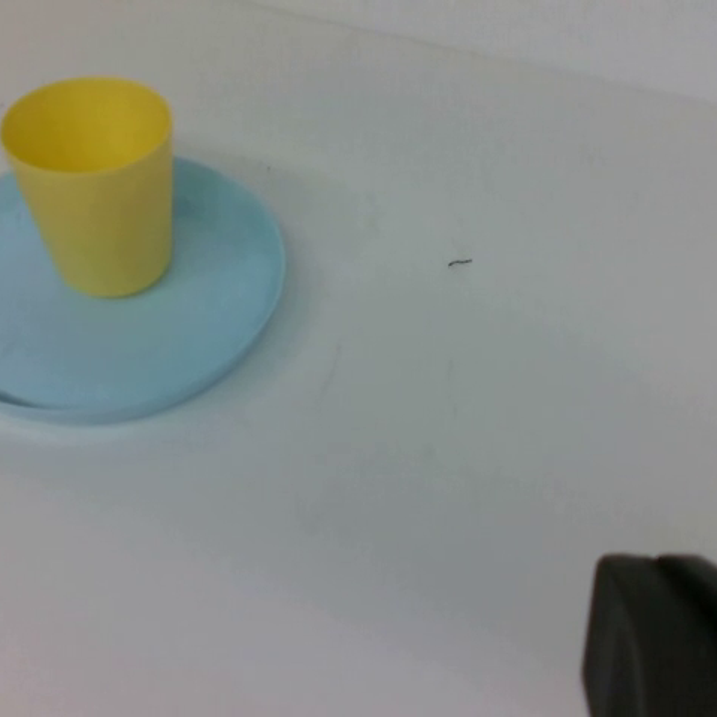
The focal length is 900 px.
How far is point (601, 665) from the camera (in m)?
0.110
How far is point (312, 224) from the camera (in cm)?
49.3
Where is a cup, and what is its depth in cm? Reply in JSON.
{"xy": [99, 185], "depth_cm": 38.8}
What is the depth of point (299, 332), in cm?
44.1
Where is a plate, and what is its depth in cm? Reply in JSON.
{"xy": [184, 336], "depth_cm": 44.0}
